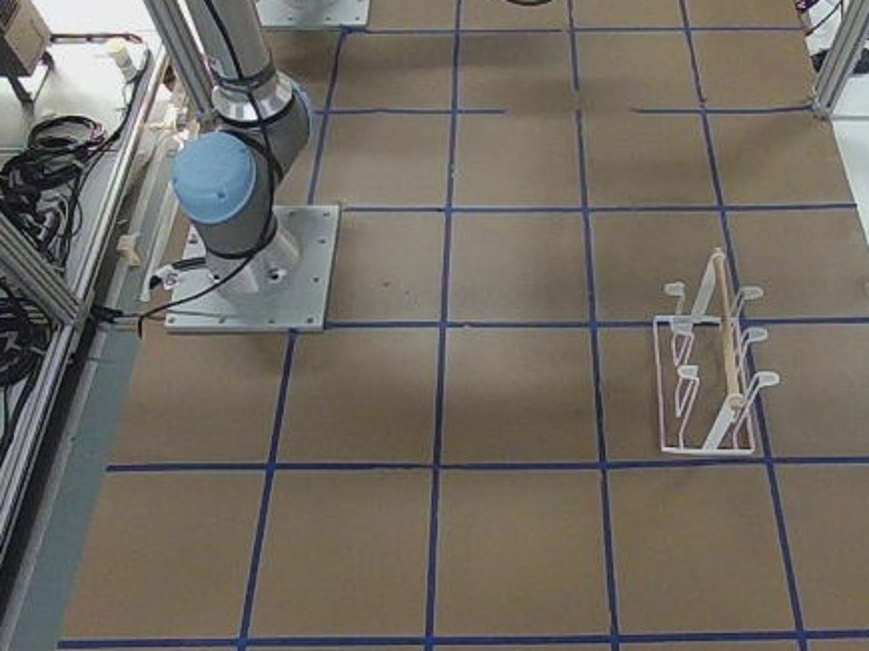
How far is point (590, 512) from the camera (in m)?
1.028
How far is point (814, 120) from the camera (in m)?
1.397
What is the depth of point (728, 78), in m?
1.467
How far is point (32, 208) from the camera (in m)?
2.090
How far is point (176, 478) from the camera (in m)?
1.056
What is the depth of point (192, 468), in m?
1.060
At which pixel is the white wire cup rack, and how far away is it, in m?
(706, 386), 1.118 m
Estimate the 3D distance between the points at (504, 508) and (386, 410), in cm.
23.5
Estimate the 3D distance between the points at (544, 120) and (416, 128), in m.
0.244
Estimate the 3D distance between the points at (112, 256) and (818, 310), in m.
1.935
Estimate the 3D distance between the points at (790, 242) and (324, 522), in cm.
88.1
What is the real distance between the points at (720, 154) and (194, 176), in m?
0.900
